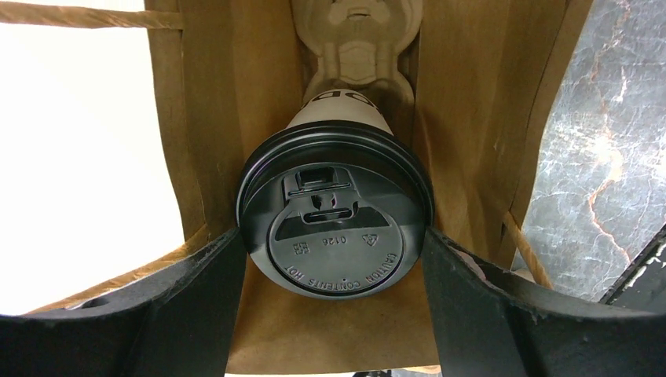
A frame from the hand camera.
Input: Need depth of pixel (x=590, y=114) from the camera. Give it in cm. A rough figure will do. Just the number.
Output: 26
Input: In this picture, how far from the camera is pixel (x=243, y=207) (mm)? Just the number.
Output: 131
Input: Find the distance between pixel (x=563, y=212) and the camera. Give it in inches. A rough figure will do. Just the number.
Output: 12
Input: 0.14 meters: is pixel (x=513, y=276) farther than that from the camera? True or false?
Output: False
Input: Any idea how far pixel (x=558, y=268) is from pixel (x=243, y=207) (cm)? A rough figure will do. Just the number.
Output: 32
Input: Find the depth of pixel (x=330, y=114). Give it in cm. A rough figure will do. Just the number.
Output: 16
